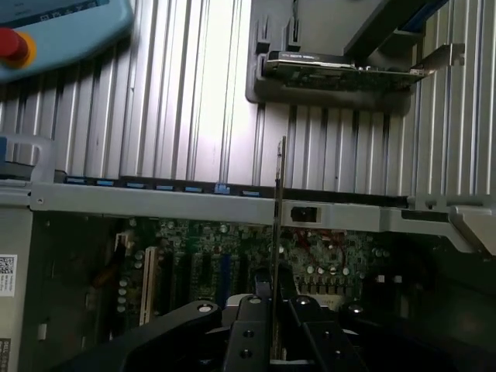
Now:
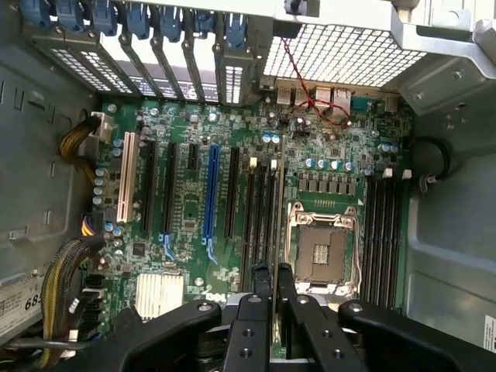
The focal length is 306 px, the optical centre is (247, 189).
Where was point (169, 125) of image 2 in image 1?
[184, 237]
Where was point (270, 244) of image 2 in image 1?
hidden
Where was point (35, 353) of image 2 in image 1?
out of view
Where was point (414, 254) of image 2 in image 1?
hidden
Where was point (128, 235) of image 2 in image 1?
hidden
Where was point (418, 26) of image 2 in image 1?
[402, 211]
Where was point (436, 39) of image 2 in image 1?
[418, 221]
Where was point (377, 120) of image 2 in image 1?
hidden
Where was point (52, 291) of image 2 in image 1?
out of view
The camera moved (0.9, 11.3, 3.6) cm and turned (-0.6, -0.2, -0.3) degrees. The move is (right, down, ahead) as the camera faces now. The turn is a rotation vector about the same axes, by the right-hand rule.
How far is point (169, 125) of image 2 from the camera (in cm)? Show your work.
Match in image 1: (184, 237)
Lens distortion: small
Without the rotation = (184, 237) rotated by (0.6, 0.2, 0.3) degrees = (185, 233)
Disparity in y = 233 - 125 = 108 px
Pixels from centre = 233 - 189 = 44 px
Depth = (focal length × move down - pixels from centre × move ahead) / disparity = (306 × 11.3 - 44 × 3.6) / 108 = (3457.8 - 158.4) / 108 = 3299.4 / 108 = 30.6 cm
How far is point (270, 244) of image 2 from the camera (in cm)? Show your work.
Match in image 1: hidden, so can't triangulate
Depth by eye ≈ 30.6 cm
